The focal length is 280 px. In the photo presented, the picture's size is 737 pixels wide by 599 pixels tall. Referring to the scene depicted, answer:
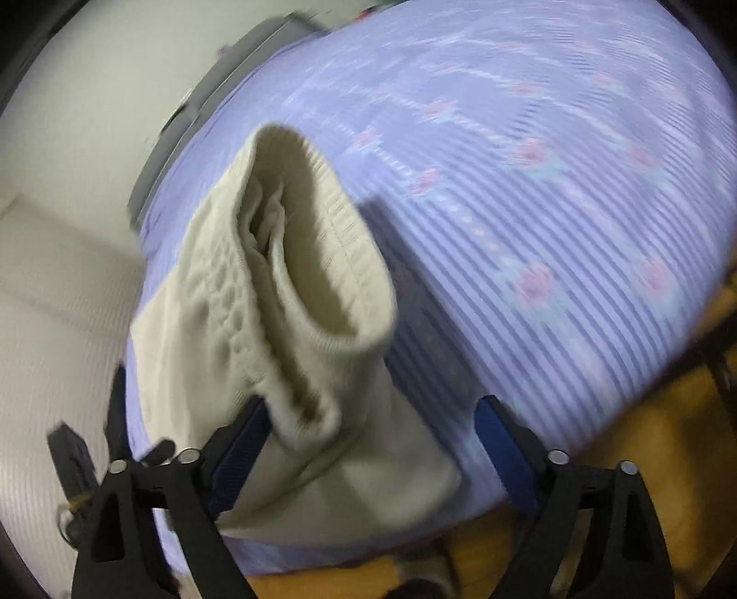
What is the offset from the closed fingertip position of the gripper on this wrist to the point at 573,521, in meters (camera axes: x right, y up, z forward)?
(0.043, -0.009, -0.091)

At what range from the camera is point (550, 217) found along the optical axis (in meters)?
0.116

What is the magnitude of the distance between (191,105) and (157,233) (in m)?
0.984

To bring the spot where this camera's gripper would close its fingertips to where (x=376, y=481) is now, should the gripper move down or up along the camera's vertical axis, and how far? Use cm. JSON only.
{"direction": "down", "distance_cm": 4.1}

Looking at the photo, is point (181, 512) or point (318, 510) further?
point (318, 510)

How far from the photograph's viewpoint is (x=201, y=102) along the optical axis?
48.08 inches

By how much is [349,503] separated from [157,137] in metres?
2.430

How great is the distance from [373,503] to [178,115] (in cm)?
226.9

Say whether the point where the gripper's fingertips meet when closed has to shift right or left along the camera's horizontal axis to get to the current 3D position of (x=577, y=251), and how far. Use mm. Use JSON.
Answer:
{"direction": "right", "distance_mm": 96}

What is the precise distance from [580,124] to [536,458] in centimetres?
18.8

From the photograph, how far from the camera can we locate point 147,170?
4.501 feet

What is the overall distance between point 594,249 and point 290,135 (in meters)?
0.187

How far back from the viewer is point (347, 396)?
107 mm

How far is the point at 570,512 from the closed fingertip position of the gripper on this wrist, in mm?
99

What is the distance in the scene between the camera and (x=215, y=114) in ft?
3.832

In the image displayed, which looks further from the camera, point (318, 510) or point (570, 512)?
point (318, 510)

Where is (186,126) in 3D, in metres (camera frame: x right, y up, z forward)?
(-1.229, 1.263, 1.271)

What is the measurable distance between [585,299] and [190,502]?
0.158 m

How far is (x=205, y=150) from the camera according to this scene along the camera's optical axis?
3.268 feet

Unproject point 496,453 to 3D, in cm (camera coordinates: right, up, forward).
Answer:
(4.2, -4.6, 8.2)

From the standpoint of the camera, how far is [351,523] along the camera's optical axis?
11.5 centimetres

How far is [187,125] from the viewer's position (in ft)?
4.161

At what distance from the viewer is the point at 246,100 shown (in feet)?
2.925

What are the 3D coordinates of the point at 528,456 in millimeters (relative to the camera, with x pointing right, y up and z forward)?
(43, -39, 63)
